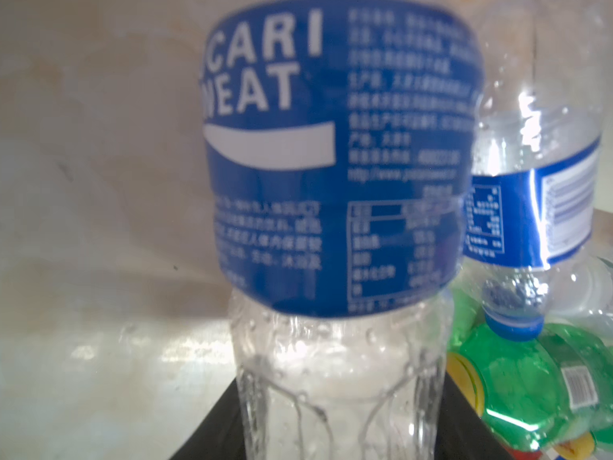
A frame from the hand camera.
pixel (106,138) z-depth: 3.2 inches
dist pixel (515,269) to pixel (598,348): 5.4 inches
which nearer pixel (598,348) or pixel (129,374): pixel (129,374)
pixel (34,368) distance from pixel (578,234): 7.4 inches
camera depth of pixel (515,269): 4.0 inches
dist pixel (68,255) to pixel (106,138): 1.4 inches
pixel (34,368) depth from viewpoint: 3.7 inches
